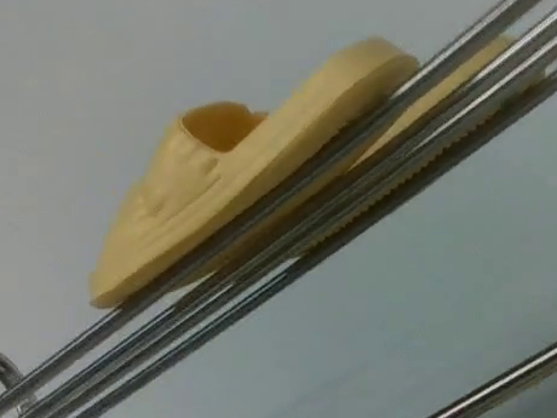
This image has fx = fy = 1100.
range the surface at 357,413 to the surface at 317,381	41 mm
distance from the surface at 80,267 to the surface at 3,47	216 mm
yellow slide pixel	243,161
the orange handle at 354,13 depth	Not in frame
